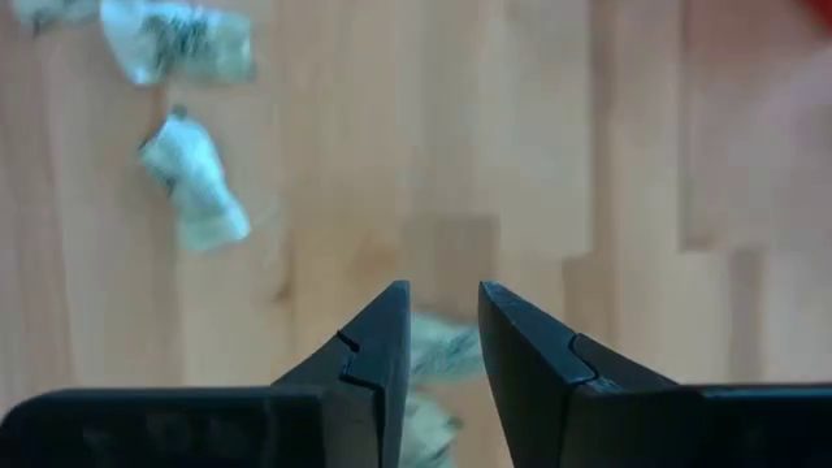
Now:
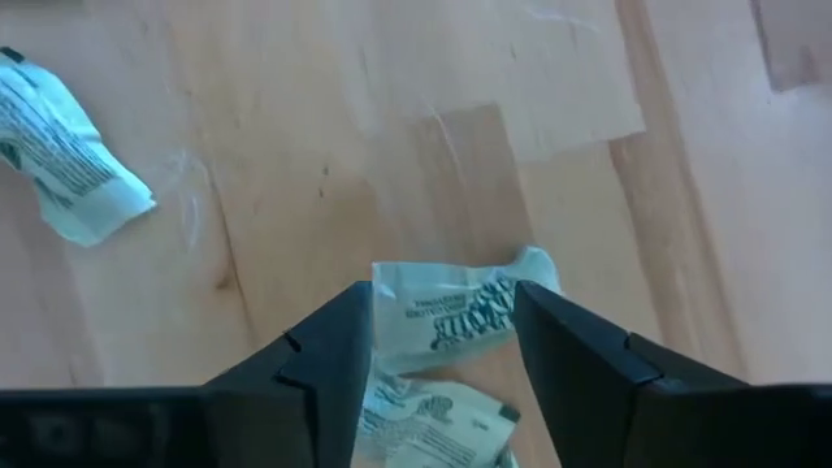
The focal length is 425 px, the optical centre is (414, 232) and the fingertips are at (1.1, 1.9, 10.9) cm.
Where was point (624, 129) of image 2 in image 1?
[577, 249]
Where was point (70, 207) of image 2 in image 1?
[194, 225]
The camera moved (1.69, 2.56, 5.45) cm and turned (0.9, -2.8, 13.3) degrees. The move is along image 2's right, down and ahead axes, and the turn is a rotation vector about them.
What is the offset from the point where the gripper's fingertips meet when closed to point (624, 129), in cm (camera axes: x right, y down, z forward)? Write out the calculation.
In image 1: (577, 249)
Lens distortion: small
Corrected for the turn = (577, 249) rotated by (-0.9, 2.8, -13.3) degrees = (601, 215)
Shift in y = 215 − 129 = 86 px
Pixels from centre = 215 − 232 = -17 px
Depth = (focal length × move down − pixels from centre × move ahead) / shift = (425 × 2.56 − (-17) × 5.45) / 86 = (1088 − (-92.65)) / 86 = 1180.65 / 86 = 13.7 cm
Right of the camera = (x − centre x) × depth / focal length = (624 − 414) × 13.7 / 425 = 6.8 cm
Down from the camera = (y − centre y) × depth / focal length = (129 − 232) × 13.7 / 425 = -3.3 cm
Offset = (right, down, depth) − fingertips = (6.8, -3.3, 13.7) − (1.1, 1.9, 10.9) = (5.7, -5.2, 2.8) cm
If I closed now, would that point be between the fingertips? no
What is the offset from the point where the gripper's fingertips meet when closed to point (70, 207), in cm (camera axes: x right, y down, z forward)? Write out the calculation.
In image 1: (194, 225)
Lens distortion: small
Corrected for the turn = (194, 225) rotated by (-0.9, 2.8, -13.3) degrees = (224, 279)
Shift in x = 224 − 70 = 154 px
Pixels from centre = 224 − 414 = -190 px
Depth = (focal length × move right − pixels from centre × move ahead) / shift = (425 × 1.69 − (-190) × 5.45) / 154 = (718.25 − (-1035.5)) / 154 = 1753.75 / 154 = 11.4 cm
Right of the camera ≈ -9.4 cm
Down from the camera ≈ -0.7 cm
Offset = (right, down, depth) − fingertips = (-9.4, -0.7, 11.4) − (1.1, 1.9, 10.9) = (-10.5, -2.6, 0.5) cm
If I closed now, would that point be between the fingertips? no
